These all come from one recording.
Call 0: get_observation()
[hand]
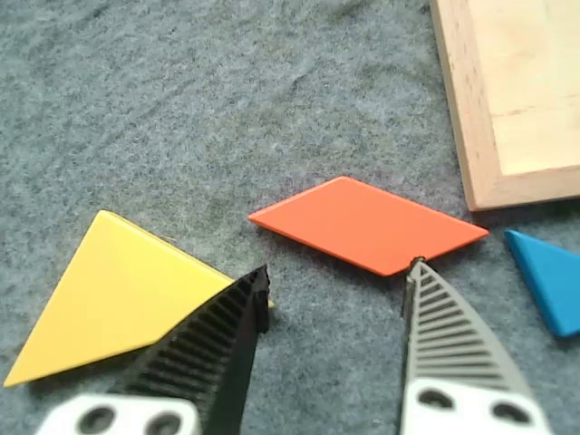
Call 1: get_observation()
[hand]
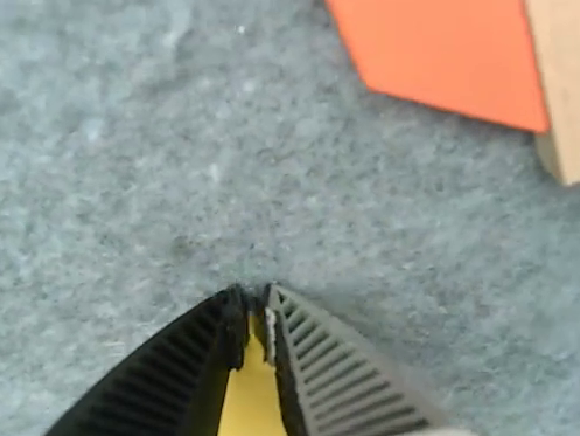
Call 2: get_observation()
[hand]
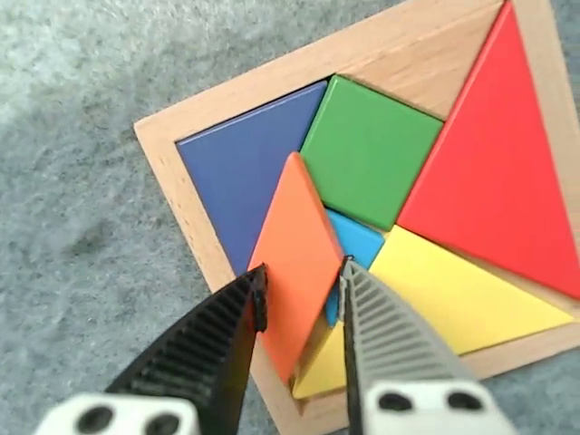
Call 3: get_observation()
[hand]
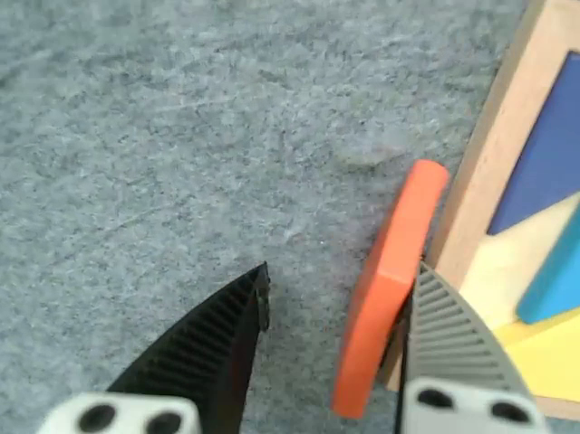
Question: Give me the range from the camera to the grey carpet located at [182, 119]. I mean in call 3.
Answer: 10.6 centimetres

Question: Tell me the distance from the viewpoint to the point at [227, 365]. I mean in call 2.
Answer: 9.0 centimetres

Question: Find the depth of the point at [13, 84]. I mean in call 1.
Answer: 8.4 centimetres

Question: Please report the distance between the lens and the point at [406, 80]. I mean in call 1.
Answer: 8.3 centimetres

